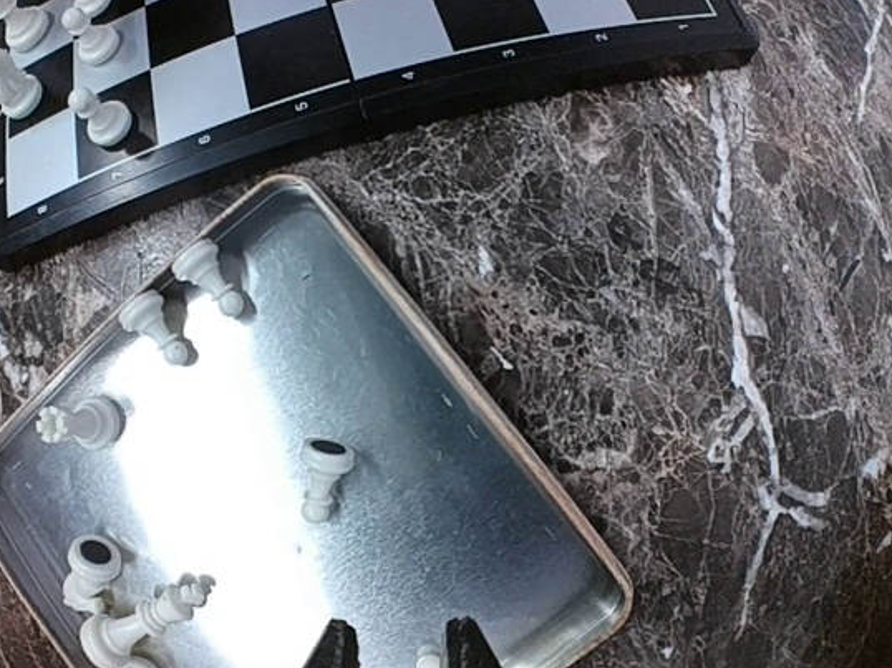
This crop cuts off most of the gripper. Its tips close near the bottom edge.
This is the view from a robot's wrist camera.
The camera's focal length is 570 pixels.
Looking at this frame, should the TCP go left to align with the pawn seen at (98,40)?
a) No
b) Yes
b
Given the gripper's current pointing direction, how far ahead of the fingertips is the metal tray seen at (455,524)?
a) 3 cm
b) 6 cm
b
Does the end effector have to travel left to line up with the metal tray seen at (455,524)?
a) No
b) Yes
a
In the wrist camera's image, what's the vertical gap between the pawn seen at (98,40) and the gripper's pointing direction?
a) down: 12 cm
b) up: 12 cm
b
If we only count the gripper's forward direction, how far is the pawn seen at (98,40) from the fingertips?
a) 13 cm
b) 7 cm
a
